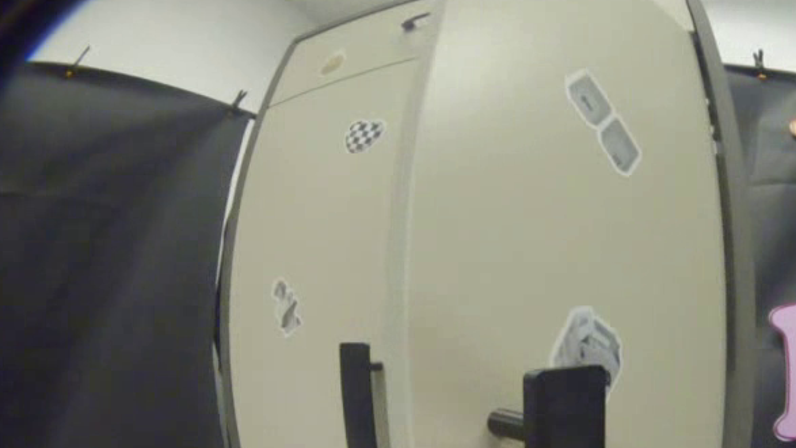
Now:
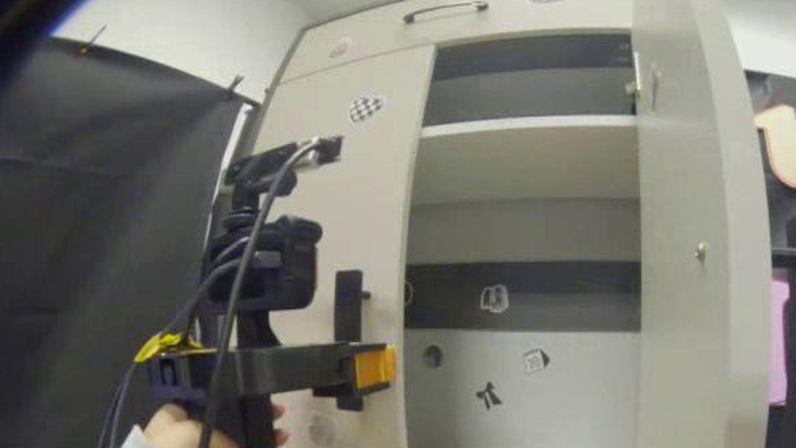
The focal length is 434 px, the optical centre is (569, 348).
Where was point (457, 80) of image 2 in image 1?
hidden
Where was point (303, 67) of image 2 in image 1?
[294, 85]
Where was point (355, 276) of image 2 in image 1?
[362, 345]
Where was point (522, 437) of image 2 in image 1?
out of view
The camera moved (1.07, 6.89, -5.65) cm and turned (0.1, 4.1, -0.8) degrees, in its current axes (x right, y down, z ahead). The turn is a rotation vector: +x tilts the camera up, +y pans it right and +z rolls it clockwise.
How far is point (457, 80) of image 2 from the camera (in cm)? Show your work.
Same point in image 1: hidden, so can't triangulate
Estimated depth ≈ 46.9 cm
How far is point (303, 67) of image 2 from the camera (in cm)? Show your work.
Same point in image 1: (294, 85)
Lens distortion: too large to triangulate
Estimated depth ≈ 39.0 cm
